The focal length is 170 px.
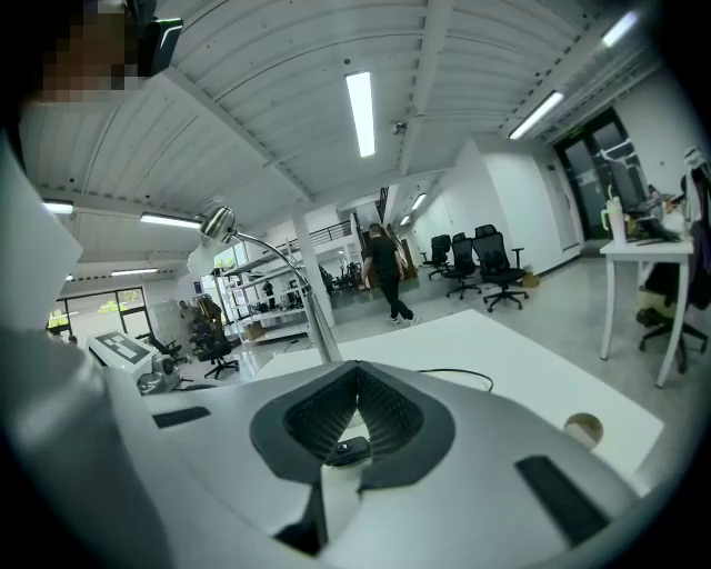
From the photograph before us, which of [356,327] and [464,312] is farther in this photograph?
[356,327]

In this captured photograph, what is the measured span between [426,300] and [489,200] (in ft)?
7.52

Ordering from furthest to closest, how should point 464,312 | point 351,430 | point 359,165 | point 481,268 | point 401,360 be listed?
point 359,165, point 481,268, point 464,312, point 401,360, point 351,430

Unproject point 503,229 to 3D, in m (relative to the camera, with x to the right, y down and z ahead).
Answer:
(2.503, -0.867, 2.249)

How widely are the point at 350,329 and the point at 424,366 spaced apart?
9.762 ft

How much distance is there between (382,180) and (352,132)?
1465 mm

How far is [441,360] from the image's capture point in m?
0.34

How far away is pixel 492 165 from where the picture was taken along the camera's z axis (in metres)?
2.07

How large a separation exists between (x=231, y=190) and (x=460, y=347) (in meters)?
3.47

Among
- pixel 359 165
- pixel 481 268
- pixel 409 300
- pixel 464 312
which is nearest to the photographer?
pixel 464 312

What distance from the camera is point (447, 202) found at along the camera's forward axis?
150.63 inches

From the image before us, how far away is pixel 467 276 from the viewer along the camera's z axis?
283.9cm

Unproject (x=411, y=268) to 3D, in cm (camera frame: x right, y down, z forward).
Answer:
(172.8, -38.0, 513.2)

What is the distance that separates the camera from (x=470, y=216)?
121.36 inches

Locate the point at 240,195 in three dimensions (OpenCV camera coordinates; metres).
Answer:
(-2.092, -1.538, 2.472)

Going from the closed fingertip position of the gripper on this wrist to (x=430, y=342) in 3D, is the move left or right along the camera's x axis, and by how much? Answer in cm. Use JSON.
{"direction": "right", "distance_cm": 21.3}

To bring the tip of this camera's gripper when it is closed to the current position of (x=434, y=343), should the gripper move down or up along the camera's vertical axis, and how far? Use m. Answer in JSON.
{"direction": "down", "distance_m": 0.121}

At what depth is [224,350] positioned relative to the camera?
2352 millimetres

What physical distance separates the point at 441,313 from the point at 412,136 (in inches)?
108.67

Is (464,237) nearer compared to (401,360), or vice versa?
(401,360)

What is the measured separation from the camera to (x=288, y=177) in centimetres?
234.0

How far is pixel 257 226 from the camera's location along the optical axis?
3704 millimetres

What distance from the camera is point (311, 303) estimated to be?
0.28 m

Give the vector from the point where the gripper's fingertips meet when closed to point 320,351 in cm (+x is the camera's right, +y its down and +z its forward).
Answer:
(-5.9, 7.6, 18.0)

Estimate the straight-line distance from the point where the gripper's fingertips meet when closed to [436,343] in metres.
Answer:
0.40

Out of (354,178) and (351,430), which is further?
(354,178)

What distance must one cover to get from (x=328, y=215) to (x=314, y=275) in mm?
2687
